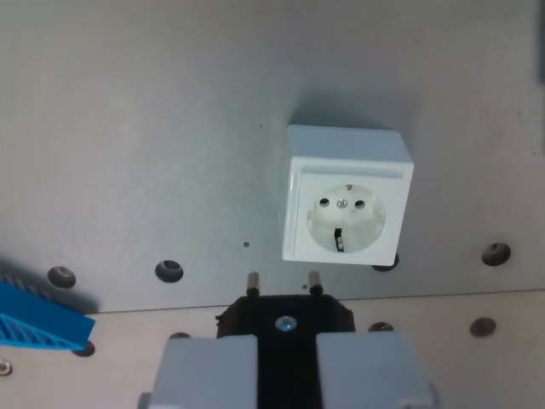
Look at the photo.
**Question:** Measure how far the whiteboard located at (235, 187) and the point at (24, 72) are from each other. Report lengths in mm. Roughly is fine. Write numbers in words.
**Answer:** Not visible

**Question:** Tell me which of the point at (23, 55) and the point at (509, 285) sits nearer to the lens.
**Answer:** The point at (23, 55)

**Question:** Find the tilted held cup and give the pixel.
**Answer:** No tilted held cup visible

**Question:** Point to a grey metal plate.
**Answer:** (153, 129)

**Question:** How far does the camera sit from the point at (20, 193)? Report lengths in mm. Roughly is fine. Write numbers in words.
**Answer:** Three hundred ten millimetres

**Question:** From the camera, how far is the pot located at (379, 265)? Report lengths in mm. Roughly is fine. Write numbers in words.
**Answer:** No pot in view

